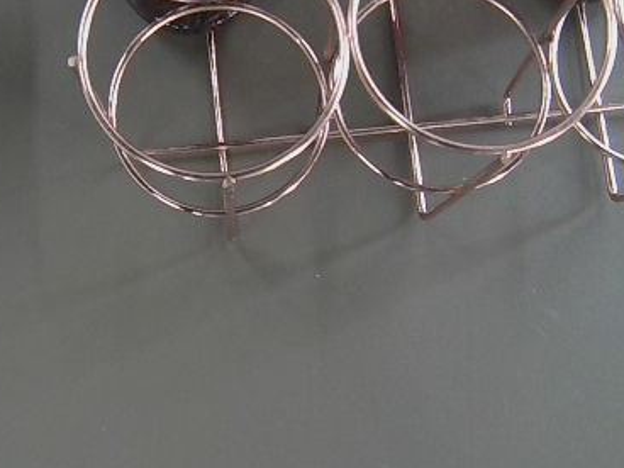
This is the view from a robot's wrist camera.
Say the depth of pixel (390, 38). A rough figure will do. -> Looks like 0.39 metres.
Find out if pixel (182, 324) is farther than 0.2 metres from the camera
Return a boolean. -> true
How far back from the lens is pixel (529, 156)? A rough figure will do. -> Looks like 0.38 metres.
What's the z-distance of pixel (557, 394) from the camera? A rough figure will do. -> 0.37 metres or so.
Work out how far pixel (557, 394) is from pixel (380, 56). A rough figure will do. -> Looks like 0.18 metres.
